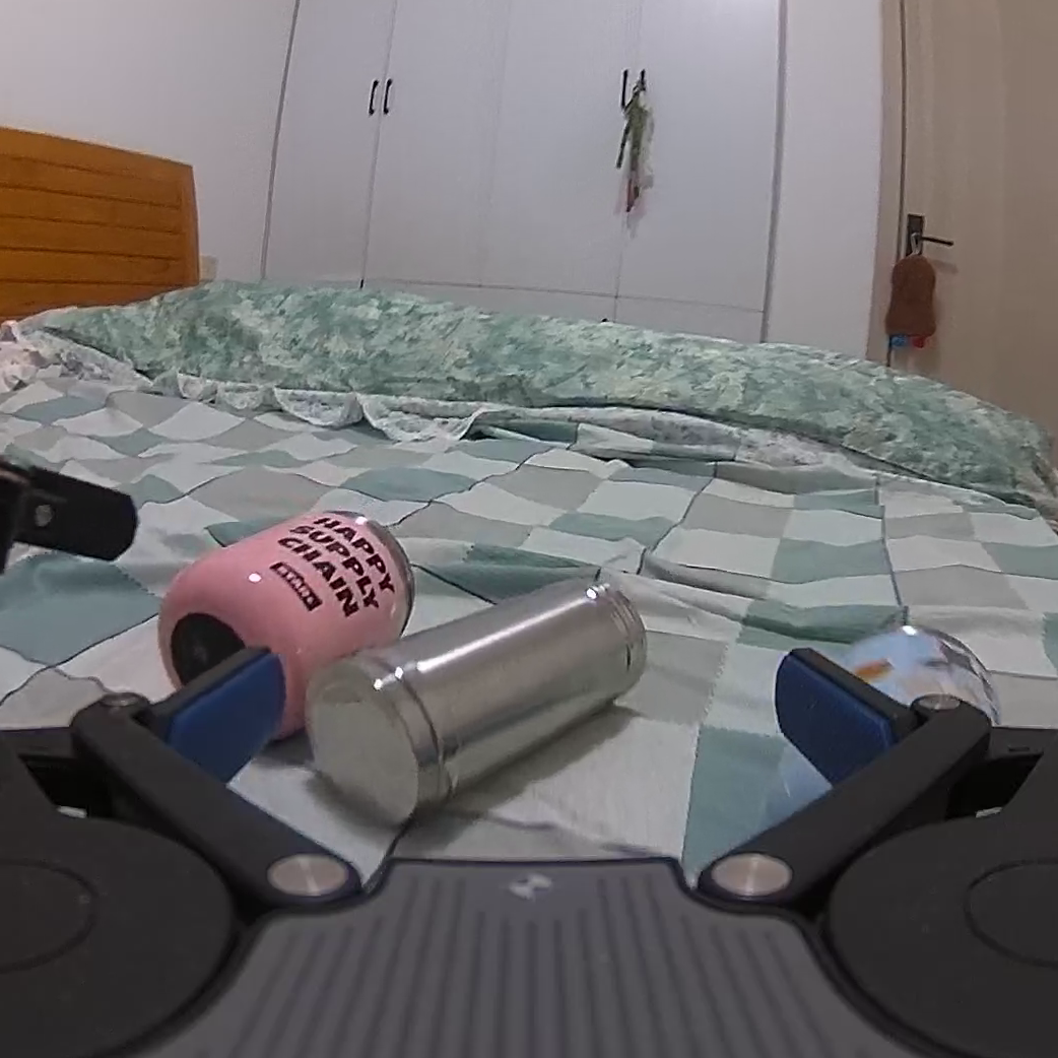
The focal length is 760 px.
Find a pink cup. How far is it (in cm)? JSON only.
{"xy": [294, 601], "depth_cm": 28.4}
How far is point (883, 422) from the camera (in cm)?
92.0
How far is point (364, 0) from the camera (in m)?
2.277
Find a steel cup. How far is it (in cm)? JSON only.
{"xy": [482, 703], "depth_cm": 26.1}
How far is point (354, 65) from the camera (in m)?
2.329
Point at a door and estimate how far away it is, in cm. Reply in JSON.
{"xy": [1020, 230], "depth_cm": 178.8}
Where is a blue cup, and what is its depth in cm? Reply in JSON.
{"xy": [919, 662], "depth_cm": 22.8}
